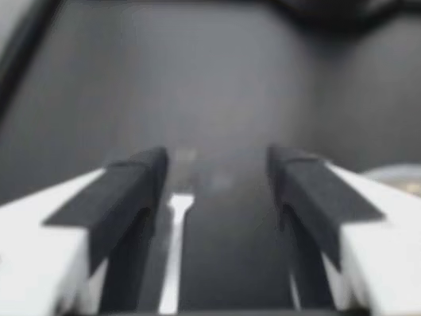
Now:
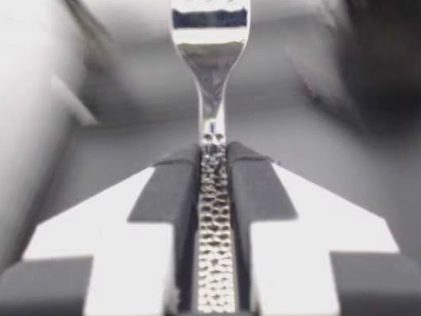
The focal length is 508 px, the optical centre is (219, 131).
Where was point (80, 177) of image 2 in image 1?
[63, 4]
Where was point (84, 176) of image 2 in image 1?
[67, 4]
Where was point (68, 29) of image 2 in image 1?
out of view
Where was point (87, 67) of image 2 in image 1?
out of view
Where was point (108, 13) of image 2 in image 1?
out of view
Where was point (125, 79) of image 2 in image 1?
out of view
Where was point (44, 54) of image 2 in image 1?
out of view
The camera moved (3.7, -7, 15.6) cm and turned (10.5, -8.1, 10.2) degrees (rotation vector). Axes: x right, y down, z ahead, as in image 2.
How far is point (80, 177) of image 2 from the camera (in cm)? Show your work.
Same point in image 1: (63, 4)
Lens distortion: small
Without the rotation = (63, 4) rotated by (-10.5, 8.1, -10.2) degrees = (131, 123)
Disparity in y = 123 − 177 = -54 px
Pixels from centre = 123 − 131 = -8 px
Depth = (focal length × move down − pixels from centre × move ahead) ÷ disparity = (508 × (-7) − (-8) × 15.6) ÷ (-54) = (-3556 − (-124.8)) ÷ (-54) = -3431.2 ÷ (-54) = 63.5 cm
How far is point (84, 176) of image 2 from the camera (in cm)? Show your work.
Same point in image 1: (67, 4)
Lens distortion: small
Without the rotation = (67, 4) rotated by (-10.5, 8.1, -10.2) degrees = (134, 123)
Disparity in y = 123 − 176 = -53 px
Pixels from centre = 123 − 131 = -8 px
Depth = (focal length × move down − pixels from centre × move ahead) ÷ disparity = (508 × (-7) − (-8) × 15.6) ÷ (-53) = (-3556 − (-124.8)) ÷ (-53) = -3431.2 ÷ (-53) = 64.7 cm
